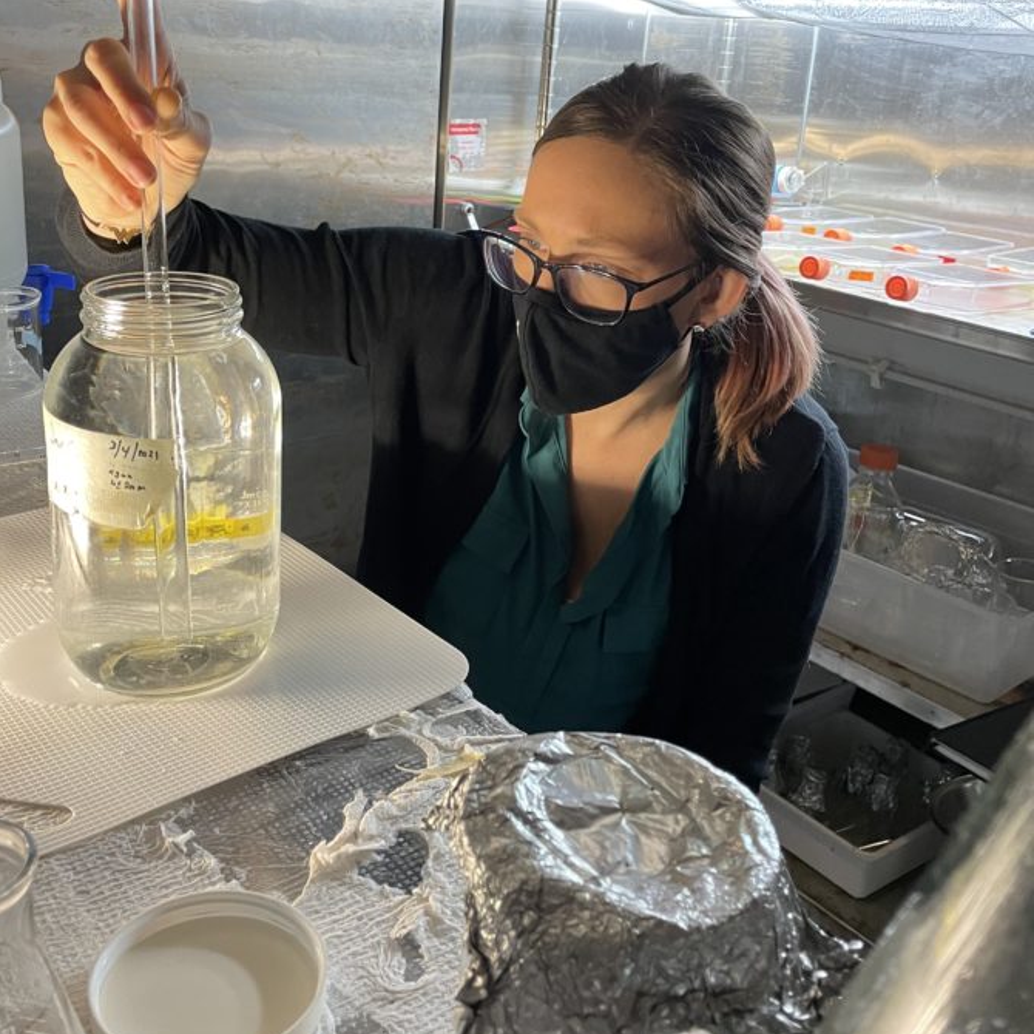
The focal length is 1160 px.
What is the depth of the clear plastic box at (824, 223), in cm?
195.3
